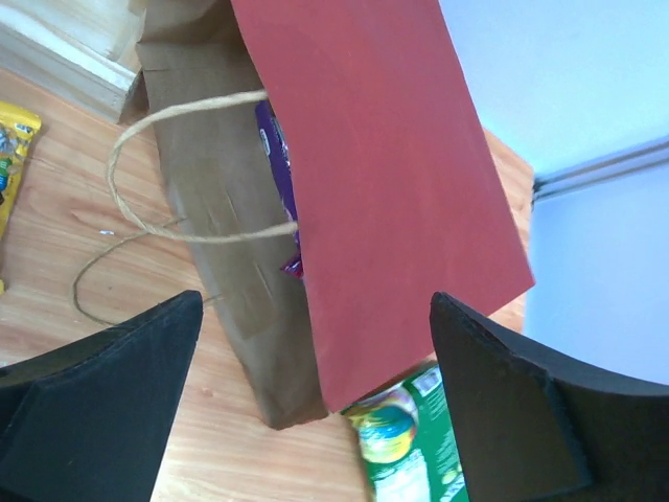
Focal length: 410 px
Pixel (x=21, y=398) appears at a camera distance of 0.063 m.
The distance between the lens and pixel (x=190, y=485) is 0.298 m.
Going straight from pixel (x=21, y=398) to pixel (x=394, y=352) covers 0.240 m.
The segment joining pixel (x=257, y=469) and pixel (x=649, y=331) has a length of 0.498 m.
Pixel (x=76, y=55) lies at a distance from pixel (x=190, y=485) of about 0.307 m.
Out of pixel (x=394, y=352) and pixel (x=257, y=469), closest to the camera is pixel (x=394, y=352).
